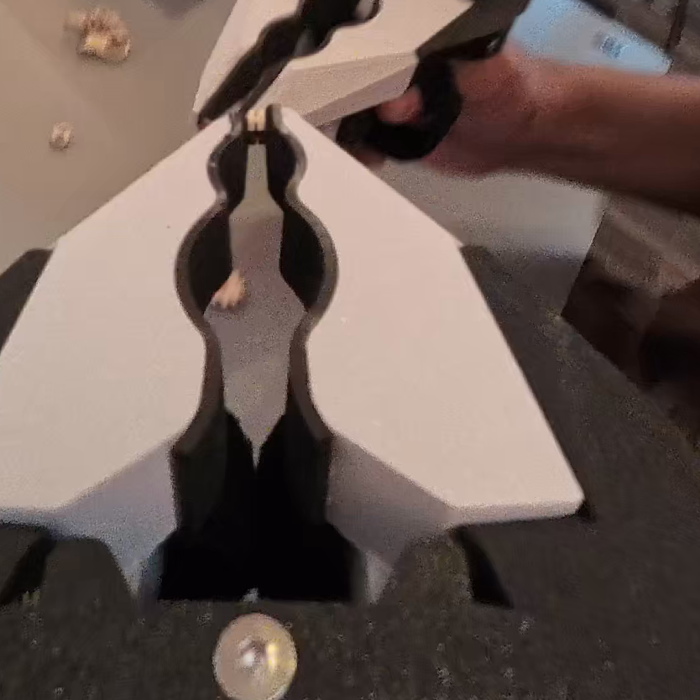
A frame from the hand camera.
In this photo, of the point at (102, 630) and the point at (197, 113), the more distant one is the point at (197, 113).
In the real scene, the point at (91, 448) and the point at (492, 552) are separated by 1.6 inches, point to point.
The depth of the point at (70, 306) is 3.3 inches.
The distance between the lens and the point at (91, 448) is 2.8 inches.
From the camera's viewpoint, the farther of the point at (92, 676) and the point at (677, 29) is the point at (677, 29).
